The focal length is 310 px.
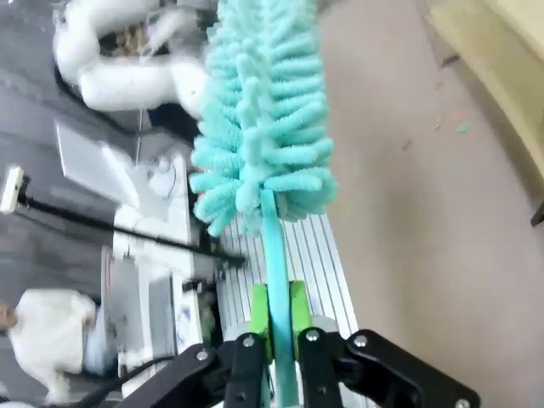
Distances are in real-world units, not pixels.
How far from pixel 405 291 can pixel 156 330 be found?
82.7 cm

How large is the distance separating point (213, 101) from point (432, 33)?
2.347 feet

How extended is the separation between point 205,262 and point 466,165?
2.598 ft

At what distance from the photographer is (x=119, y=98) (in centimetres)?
64.3

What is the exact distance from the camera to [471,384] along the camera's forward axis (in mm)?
373

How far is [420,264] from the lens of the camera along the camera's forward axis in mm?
517

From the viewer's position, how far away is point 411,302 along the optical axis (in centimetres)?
50.8

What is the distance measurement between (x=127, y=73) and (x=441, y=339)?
84.9cm

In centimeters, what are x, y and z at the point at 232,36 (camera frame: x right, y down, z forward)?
(-2.0, -10.4, 16.1)

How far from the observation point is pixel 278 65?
0.152m

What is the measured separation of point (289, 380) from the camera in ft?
0.358

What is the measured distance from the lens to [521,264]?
37.5 cm

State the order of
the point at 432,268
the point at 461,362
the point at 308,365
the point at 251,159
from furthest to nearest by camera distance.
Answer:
1. the point at 432,268
2. the point at 461,362
3. the point at 251,159
4. the point at 308,365

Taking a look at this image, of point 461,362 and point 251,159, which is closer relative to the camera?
point 251,159

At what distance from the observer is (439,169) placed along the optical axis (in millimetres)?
533

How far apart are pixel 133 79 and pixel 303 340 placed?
0.721m

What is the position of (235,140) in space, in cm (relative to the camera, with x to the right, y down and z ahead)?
(-1.5, -3.6, 15.1)

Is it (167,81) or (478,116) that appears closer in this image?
(478,116)

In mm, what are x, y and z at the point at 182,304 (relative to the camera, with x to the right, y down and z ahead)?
(-277, 302, 969)

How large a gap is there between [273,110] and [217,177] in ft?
0.143

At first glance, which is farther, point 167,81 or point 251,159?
point 167,81

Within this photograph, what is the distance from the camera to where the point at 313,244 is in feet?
2.479

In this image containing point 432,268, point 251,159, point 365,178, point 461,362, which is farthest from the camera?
point 365,178
